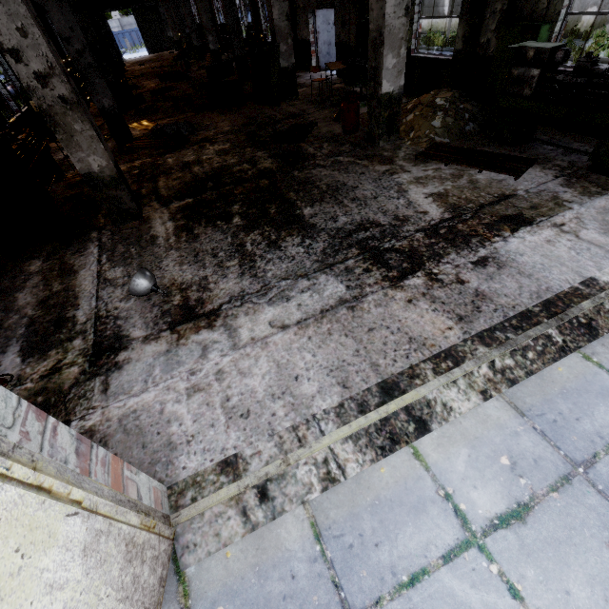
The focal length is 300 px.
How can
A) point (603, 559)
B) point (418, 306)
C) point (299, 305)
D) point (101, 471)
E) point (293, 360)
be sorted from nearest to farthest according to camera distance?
point (101, 471) < point (603, 559) < point (293, 360) < point (418, 306) < point (299, 305)

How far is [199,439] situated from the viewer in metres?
2.78

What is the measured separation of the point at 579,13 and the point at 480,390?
7.70m

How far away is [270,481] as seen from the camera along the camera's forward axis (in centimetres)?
248

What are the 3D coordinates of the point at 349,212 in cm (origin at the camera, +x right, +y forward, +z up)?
(78, 523, 158)

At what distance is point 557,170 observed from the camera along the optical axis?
5.36 meters

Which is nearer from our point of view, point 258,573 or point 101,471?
point 101,471

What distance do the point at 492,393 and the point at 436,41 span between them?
68.2 feet

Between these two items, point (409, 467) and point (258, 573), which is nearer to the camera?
point (258, 573)

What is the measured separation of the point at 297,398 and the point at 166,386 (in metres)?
1.42

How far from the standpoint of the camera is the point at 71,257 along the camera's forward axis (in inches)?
210

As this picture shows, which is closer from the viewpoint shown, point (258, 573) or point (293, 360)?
point (258, 573)

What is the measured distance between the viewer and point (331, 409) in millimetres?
2822

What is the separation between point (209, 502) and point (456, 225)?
4.66 m

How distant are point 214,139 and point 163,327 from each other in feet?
24.7

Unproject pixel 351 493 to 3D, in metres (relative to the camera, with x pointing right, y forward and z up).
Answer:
(0.37, 2.42, -1.50)

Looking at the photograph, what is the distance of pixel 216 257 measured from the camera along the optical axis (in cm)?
479

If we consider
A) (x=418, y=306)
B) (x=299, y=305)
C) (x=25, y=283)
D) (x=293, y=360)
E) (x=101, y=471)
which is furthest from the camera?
(x=25, y=283)

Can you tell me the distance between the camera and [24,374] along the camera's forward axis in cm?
358

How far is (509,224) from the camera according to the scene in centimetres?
446

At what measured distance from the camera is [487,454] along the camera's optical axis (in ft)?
8.20

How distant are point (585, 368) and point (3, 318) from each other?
23.5ft

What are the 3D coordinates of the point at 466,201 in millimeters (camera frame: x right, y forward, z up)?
(2681, 5031, 1706)
